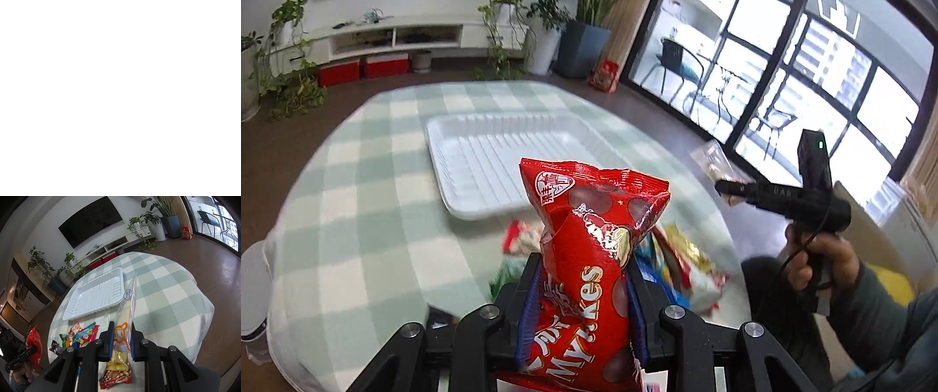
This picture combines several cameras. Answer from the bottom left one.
Let me know the depth of the white ribbed tray near <96, 295>. Measure in millimetres. Roughly is fine.
In camera coordinates, the white ribbed tray near <96, 295> has a depth of 364 mm.

I'd like to know which is nearer the camera: the round table near <165, 292> or the point at <93, 338>.
Between the point at <93, 338> and the round table near <165, 292>, the nearer to the camera turns out to be the point at <93, 338>.

Taking the point at <122, 325> as the reference, how far behind it is the point at <101, 364> in depth in millimetres? Roughly is fine.
Compared with the point at <122, 325>, the point at <101, 364> is farther from the lens by 43 mm.

Is the point at <50, 293> nearer the camera than the point at <126, 371>, or is it the reverse?
Between the point at <126, 371> and the point at <50, 293>, the nearer to the camera turns out to be the point at <126, 371>.

What distance separates the point at <76, 229> from the camera in millimetres? Roughly is fine.
Relative to the camera, the point at <76, 229> sits at a depth of 1442 mm.

Compute the depth of the point at <103, 254> in camera coordinates. Measure in millimetres. Roughly is fine.
Relative to the camera, the point at <103, 254> sits at a depth of 1842 mm.

In three-dimensional space, how far apart are the white ribbed tray near <96, 295> and the point at <101, 364> in millimetres? Roughly is fine.
The distance from the white ribbed tray near <96, 295> to the point at <101, 364> is 268 mm.

Measure how far the point at <93, 338> and the round table near <165, 292> are from each other. Measure in millimetres. Roughly is fine.
Taking depth into account, the point at <93, 338> and the round table near <165, 292> are 209 mm apart.

